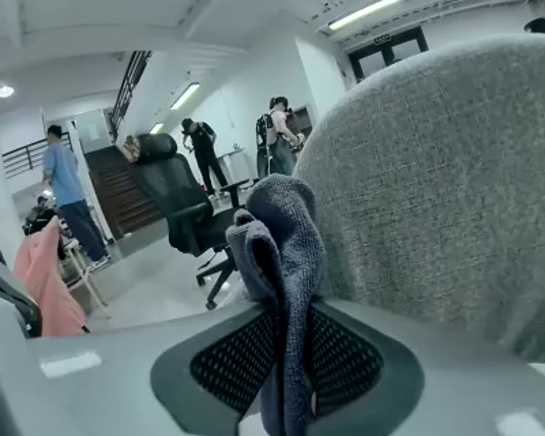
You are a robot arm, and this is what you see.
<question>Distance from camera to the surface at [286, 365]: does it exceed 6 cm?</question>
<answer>Yes.</answer>
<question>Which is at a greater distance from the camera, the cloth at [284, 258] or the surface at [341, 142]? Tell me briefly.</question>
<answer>The surface at [341, 142] sits farther back.</answer>
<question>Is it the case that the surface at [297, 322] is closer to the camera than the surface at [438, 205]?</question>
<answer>Yes.</answer>
